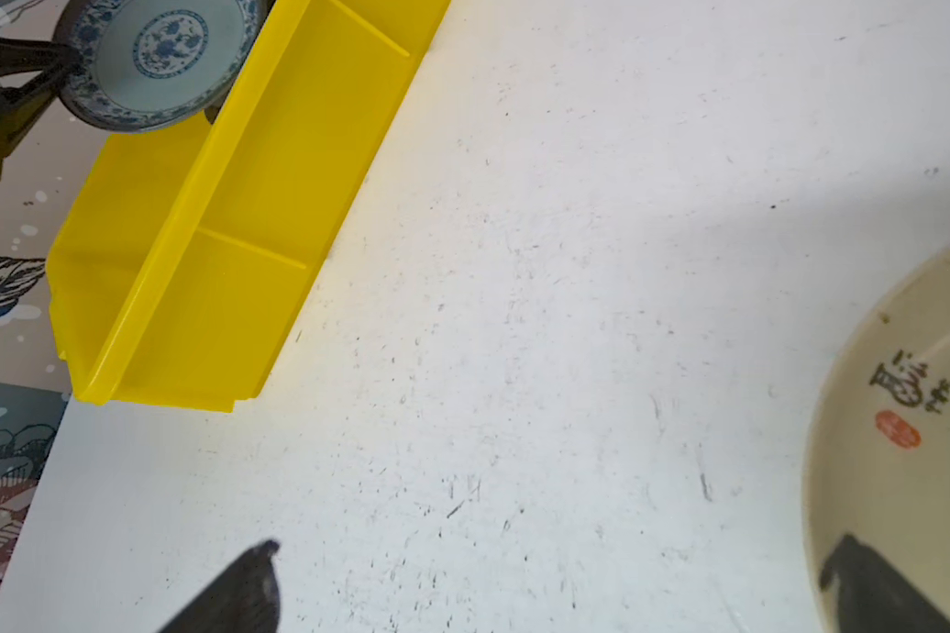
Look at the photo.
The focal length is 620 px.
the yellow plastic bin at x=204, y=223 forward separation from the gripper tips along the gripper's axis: 25.4 cm.
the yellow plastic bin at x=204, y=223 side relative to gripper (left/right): Left.
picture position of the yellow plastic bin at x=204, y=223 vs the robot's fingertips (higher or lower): Higher.
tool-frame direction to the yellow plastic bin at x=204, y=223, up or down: Down.
